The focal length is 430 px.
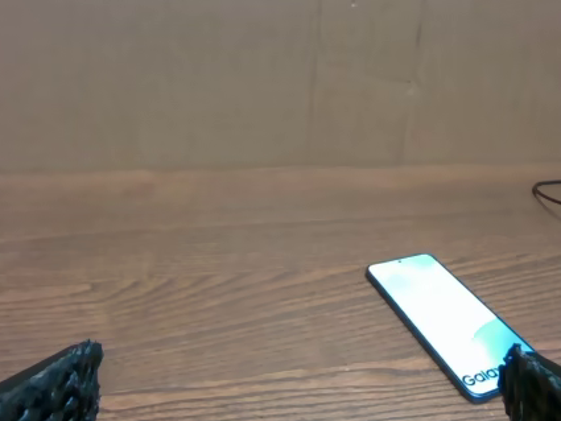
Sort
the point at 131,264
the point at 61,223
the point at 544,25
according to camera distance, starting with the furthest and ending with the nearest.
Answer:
1. the point at 544,25
2. the point at 61,223
3. the point at 131,264

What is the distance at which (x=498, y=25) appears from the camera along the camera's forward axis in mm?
586

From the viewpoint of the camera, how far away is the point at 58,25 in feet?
1.730

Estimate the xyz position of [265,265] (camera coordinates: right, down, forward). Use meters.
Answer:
(-0.013, 0.054, 0.417)

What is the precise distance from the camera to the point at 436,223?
49.7cm

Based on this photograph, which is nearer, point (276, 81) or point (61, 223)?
point (61, 223)

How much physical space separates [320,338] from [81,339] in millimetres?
181

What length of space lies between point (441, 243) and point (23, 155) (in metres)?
0.543

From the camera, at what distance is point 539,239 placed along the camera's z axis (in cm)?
47.4

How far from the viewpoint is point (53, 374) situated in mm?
83

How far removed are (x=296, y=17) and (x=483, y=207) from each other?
34.4 centimetres

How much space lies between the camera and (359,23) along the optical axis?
0.565m

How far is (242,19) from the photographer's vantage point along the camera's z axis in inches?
21.54

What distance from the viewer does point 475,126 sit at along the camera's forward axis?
2.124ft

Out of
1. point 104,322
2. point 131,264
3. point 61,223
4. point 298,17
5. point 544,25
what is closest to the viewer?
point 104,322

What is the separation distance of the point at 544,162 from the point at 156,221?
61.6cm

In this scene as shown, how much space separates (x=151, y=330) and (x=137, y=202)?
22.1 cm

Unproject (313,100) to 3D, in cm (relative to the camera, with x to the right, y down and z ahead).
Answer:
(4.7, -15.3, 60.3)

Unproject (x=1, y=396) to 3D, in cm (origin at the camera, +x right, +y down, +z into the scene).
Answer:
(-4.5, 3.0, 7.1)

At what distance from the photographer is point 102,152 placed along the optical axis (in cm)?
59.8

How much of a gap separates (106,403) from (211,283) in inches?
5.35

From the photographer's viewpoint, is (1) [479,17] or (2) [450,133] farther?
(2) [450,133]

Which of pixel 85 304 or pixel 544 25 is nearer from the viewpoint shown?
pixel 85 304
